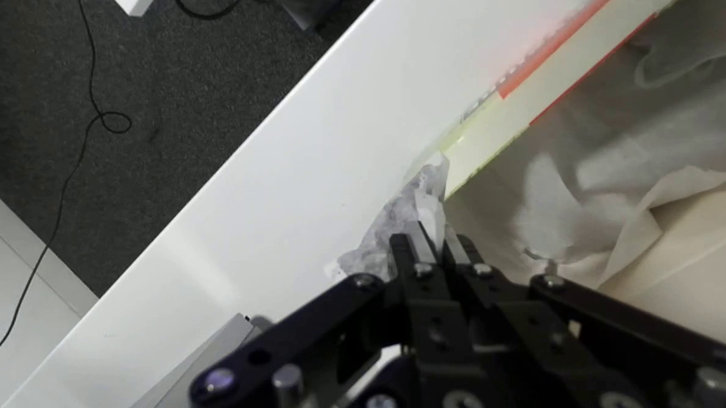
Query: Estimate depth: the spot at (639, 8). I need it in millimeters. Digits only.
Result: 206
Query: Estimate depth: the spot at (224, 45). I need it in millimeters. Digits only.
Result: 1407
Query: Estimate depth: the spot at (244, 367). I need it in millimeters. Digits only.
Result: 88
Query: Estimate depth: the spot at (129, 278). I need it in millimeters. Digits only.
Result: 518
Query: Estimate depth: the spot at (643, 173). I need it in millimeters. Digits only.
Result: 275
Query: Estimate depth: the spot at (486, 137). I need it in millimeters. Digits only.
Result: 243
